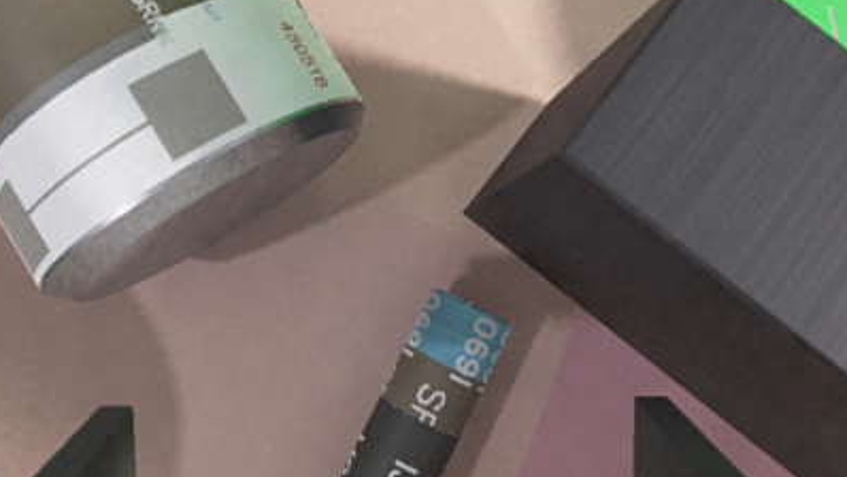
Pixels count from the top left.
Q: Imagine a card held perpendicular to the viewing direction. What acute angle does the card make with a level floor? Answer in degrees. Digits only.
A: 5
